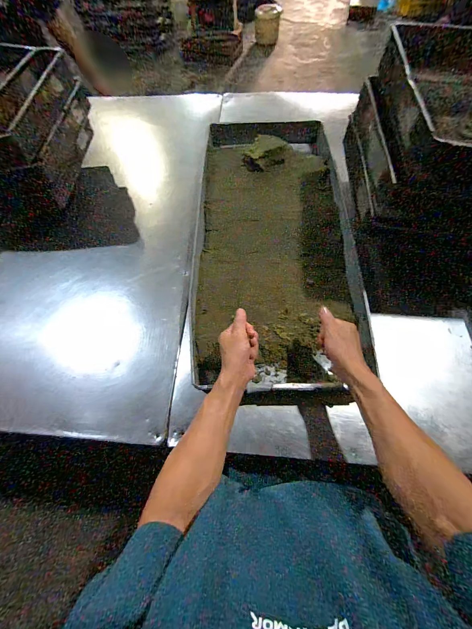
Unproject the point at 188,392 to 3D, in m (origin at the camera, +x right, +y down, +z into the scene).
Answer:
(-0.104, 0.171, 0.593)

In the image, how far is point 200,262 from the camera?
26.13 inches

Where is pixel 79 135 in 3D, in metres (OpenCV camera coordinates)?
(-0.447, -0.512, 0.772)

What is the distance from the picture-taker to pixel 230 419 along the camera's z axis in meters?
0.425

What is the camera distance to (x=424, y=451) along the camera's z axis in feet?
1.151

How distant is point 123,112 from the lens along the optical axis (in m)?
1.174

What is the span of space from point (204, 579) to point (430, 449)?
12.62 inches

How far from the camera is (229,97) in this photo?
1100 millimetres

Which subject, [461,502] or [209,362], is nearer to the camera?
[461,502]

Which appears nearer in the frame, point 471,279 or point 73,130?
point 471,279

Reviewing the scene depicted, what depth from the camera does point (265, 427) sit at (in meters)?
0.527

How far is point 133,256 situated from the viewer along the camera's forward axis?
2.483 ft

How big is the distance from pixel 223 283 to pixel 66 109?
636 mm

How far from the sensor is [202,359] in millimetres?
579

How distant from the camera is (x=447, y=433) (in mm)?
539

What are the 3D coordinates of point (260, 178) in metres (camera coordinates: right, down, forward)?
(0.071, -0.394, 0.785)

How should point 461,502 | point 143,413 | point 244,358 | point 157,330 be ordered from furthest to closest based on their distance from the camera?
1. point 157,330
2. point 143,413
3. point 244,358
4. point 461,502

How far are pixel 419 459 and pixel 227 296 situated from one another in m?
0.451

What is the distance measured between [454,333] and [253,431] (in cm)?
51.6

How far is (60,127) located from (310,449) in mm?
983

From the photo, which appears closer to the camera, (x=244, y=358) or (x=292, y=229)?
(x=244, y=358)

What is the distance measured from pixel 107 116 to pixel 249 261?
101.5 cm

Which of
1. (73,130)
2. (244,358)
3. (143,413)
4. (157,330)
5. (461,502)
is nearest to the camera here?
(461,502)
